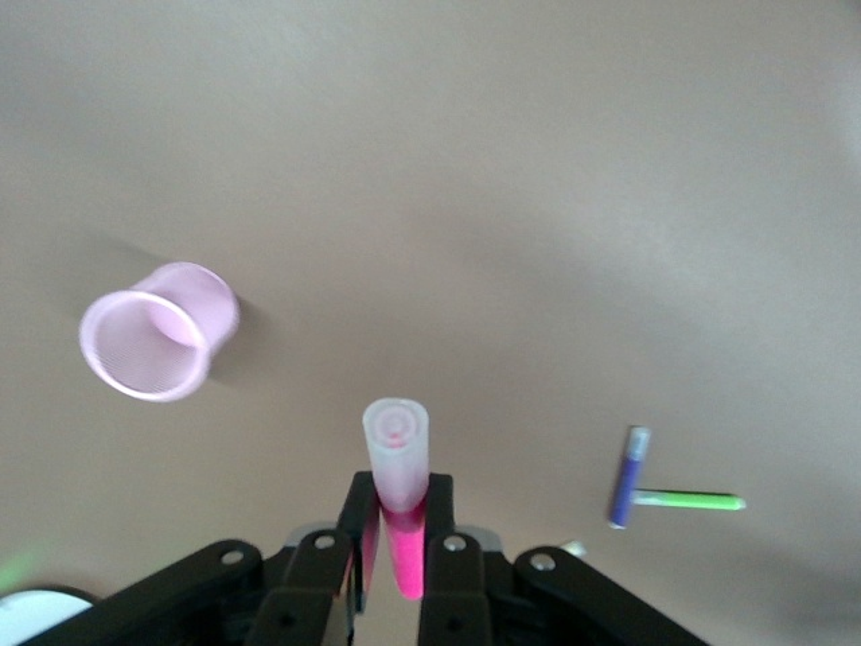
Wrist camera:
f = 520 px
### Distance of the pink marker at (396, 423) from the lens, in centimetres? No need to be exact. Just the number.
12

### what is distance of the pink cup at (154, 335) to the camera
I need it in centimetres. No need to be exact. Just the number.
47

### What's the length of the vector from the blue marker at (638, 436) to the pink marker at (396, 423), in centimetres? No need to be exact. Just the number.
51

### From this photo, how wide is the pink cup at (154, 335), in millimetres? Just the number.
125

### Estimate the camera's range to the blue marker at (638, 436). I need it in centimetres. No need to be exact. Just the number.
56

